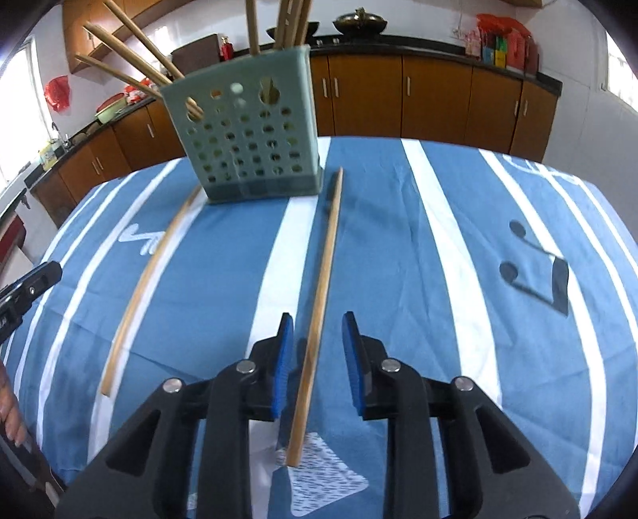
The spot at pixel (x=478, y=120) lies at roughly 105.3 cm from the camera.
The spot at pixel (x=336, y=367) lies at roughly 13.2 cm from the camera.
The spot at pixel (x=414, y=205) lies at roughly 21.8 cm from the camera.
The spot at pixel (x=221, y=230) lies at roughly 22.2 cm from the camera.
